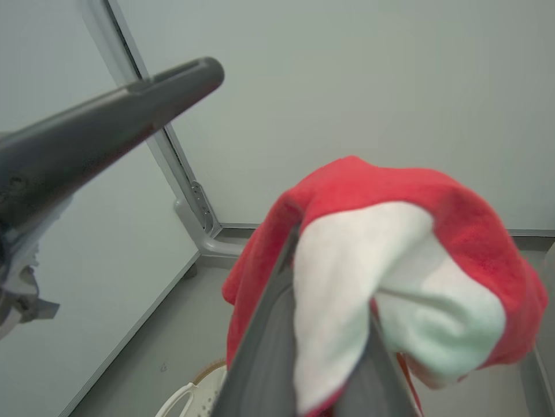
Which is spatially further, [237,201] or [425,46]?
[237,201]

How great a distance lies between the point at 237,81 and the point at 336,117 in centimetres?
24.2

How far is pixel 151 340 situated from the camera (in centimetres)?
74.1

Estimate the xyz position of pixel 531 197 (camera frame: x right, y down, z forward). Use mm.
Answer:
(538, -23, 545)

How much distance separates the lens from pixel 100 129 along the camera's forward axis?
0.11 metres

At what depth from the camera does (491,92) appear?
477mm

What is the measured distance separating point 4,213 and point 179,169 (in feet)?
2.60

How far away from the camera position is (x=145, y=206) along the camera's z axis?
699mm

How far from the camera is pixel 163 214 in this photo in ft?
2.45

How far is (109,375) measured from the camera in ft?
2.26

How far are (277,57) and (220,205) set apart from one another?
478 millimetres

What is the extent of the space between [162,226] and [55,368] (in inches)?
13.47

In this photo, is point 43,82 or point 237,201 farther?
point 237,201

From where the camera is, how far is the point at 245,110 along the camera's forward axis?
0.69 meters

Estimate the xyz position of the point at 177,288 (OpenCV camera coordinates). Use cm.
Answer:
(-30.0, 23.9, 88.4)

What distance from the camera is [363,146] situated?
2.060 feet

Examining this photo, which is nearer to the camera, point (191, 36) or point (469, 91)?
point (469, 91)

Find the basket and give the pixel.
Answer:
(189,396)
